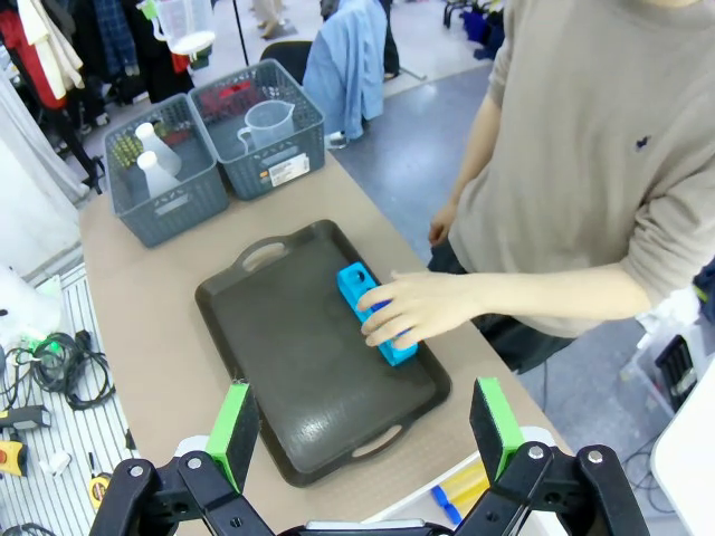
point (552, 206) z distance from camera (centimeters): 50.3
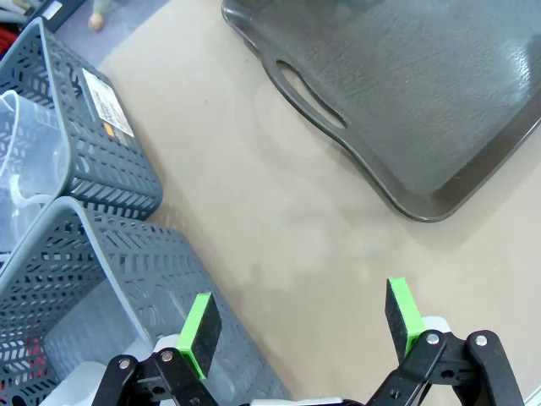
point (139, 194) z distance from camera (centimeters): 24.1
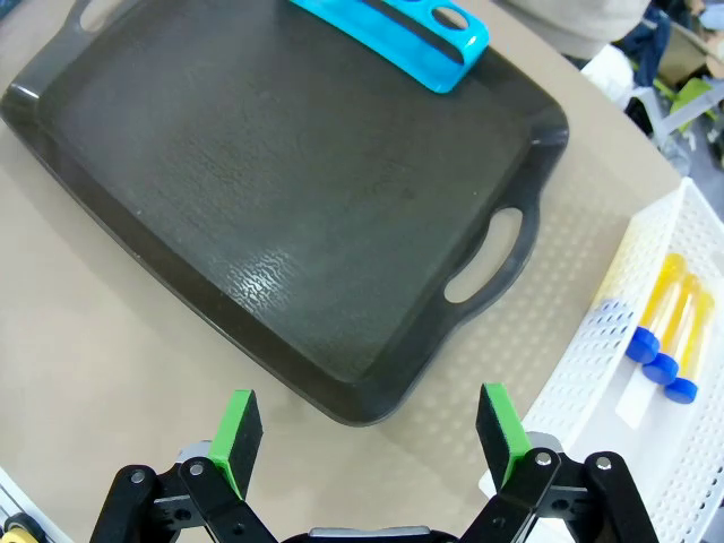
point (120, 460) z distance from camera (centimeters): 22.5
